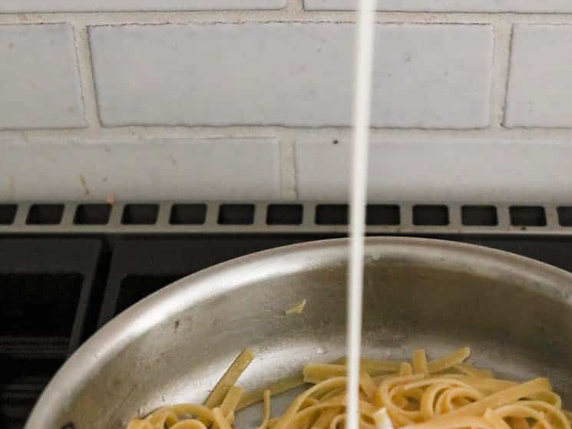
Q1. Next: overall length of the white painted brick located at x=290, y=75. Measure in inches.
A1. 7.7 inches

Q2. Estimate depth: the white painted brick located at x=290, y=75. Measure in inches.
A2. 32.4 inches

